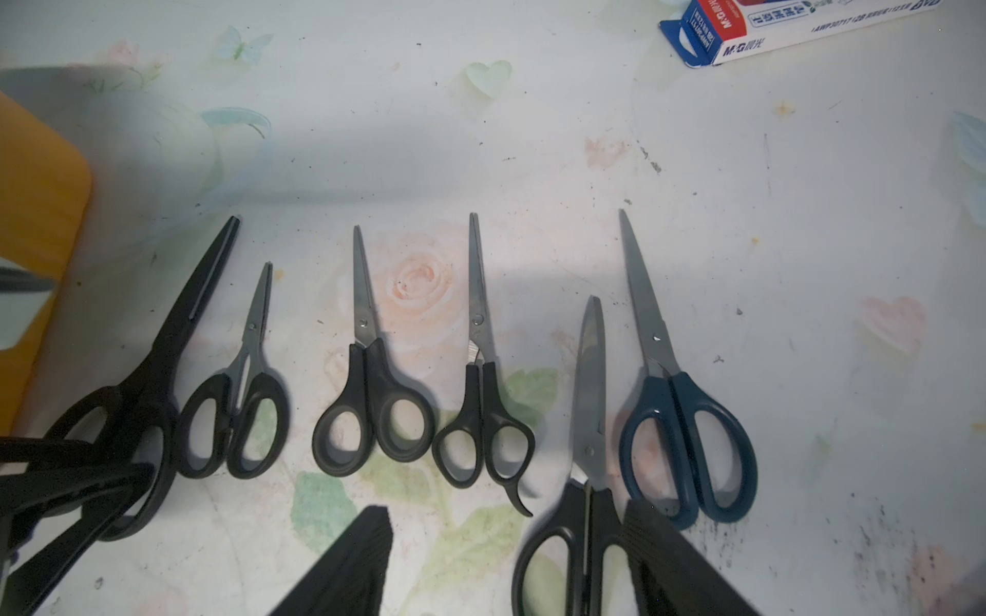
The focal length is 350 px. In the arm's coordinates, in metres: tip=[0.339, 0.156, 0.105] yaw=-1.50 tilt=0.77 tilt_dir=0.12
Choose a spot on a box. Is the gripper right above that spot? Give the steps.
Box: pixel (724, 31)
Going straight down, the gripper lands at: (504, 477)
Offset right in the picture ≈ 0.155 m
Offset up in the picture ≈ 0.275 m
Picture right, in the arm's axes = (cos(yaw), sin(yaw)) = (cos(-1.50), sin(-1.50)) = (0.071, -0.997)
Picture up, in the arm's axes = (-sin(yaw), cos(yaw)) = (0.997, 0.071)
Move = offset right × picture right + offset up × picture up = 0.155 × (0.071, -0.997) + 0.275 × (0.997, 0.071) = (0.285, -0.135) m
Target = tip + move = (0.339, 0.156) + (0.285, -0.135) = (0.624, 0.021) m
Length of the move = √(0.285² + (-0.135)²) = 0.315 m
Lined up (within 0.02 m)? 0.315 ≥ 0.02, so no
